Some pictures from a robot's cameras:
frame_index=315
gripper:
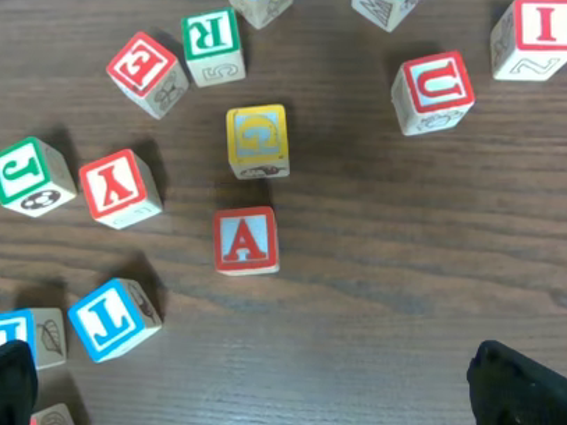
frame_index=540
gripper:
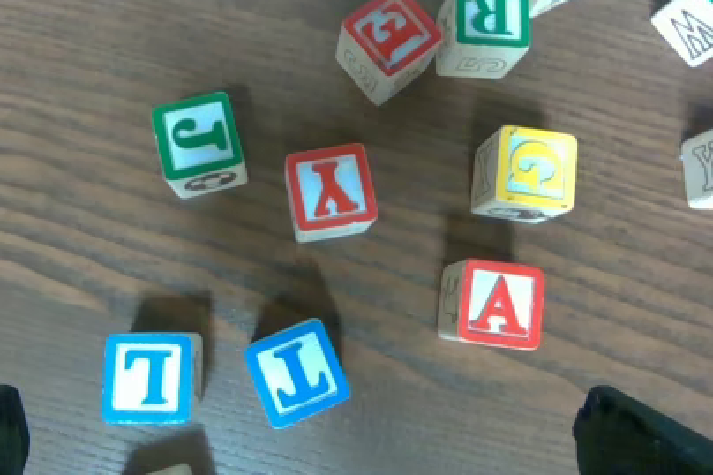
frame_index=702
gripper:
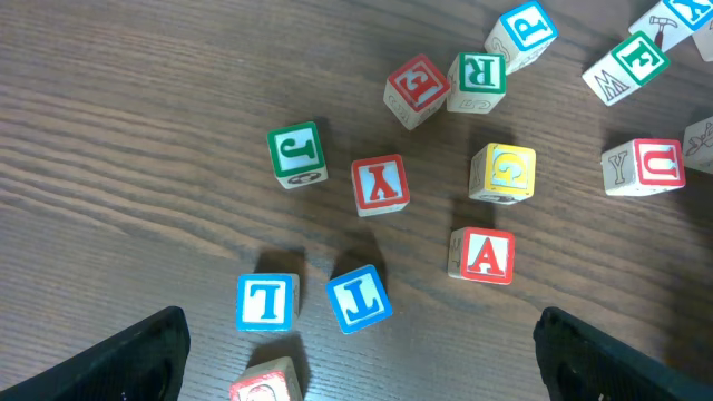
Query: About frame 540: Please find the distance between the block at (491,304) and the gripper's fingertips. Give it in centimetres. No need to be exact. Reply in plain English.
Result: roughly 13 cm
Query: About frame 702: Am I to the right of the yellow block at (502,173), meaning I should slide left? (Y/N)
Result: N
